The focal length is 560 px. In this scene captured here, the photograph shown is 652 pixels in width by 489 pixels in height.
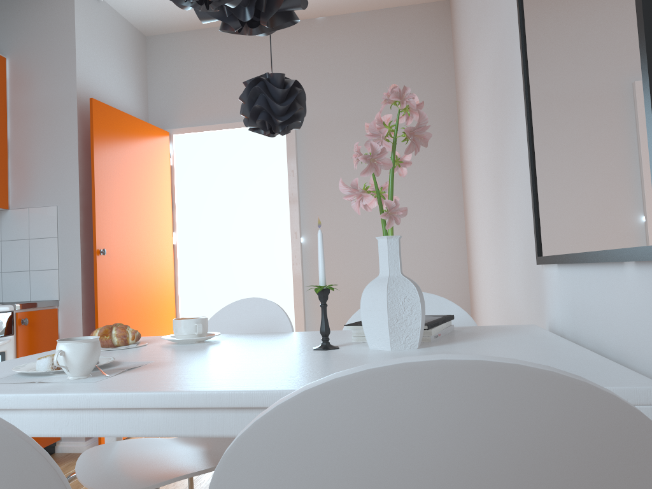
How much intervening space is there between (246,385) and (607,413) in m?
0.55

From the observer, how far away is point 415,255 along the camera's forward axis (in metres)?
3.81

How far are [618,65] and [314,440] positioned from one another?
76 cm

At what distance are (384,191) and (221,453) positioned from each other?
914mm

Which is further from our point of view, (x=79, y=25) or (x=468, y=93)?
(x=79, y=25)

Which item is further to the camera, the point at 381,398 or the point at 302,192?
the point at 302,192

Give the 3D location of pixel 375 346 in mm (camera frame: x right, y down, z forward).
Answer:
(141, 228, 1191)

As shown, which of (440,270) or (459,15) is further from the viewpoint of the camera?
(440,270)

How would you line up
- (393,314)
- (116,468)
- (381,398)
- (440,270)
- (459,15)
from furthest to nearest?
1. (440,270)
2. (459,15)
3. (116,468)
4. (393,314)
5. (381,398)

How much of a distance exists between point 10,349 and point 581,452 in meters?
3.00

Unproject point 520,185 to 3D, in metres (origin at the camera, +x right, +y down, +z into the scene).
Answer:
(0.66, -0.16, 1.76)

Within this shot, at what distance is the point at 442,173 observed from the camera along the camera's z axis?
12.5 feet

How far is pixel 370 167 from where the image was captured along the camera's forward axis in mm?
1170

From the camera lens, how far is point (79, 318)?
3242 millimetres

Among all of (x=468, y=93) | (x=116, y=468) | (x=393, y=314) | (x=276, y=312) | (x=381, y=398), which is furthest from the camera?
(x=468, y=93)

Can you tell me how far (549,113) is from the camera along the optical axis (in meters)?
1.30

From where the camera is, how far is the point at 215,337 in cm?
162

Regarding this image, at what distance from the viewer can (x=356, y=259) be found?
153 inches

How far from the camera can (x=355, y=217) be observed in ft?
12.8

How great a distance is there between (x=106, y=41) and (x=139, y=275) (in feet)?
5.07

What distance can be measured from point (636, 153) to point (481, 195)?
1.97m

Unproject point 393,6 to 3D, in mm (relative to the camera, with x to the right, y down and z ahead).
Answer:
(587, -1605, 3913)

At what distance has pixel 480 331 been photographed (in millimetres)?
1435
